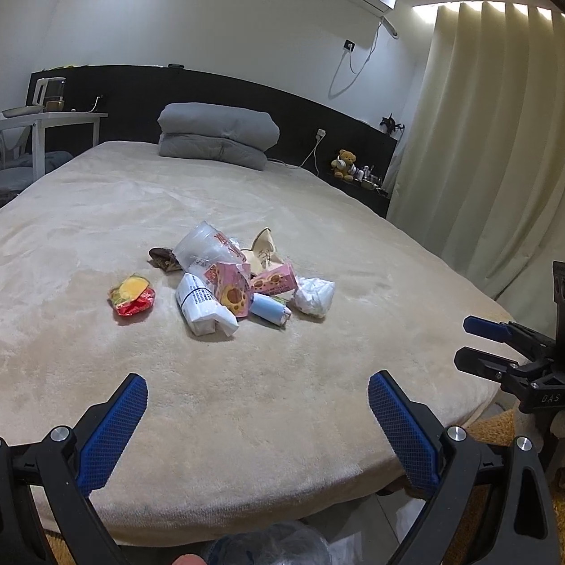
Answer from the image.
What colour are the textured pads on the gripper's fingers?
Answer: Blue
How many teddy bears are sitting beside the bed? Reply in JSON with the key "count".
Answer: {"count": 1}
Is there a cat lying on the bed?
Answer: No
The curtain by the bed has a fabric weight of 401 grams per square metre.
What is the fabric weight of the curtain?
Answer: 401 grams per square metre
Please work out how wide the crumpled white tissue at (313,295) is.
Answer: 50 millimetres
